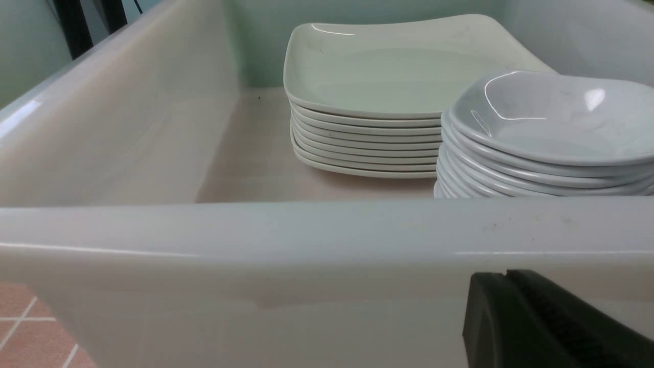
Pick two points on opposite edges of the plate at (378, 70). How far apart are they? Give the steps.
Physical size ~ 25.0 cm
Edge pixels: (283, 75), (541, 61)
Size in the image = sqrt((541 - 283)**2 + (75 - 61)**2) = 258 px
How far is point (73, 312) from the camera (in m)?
0.16
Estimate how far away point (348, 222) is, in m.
0.13
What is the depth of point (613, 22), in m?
0.37
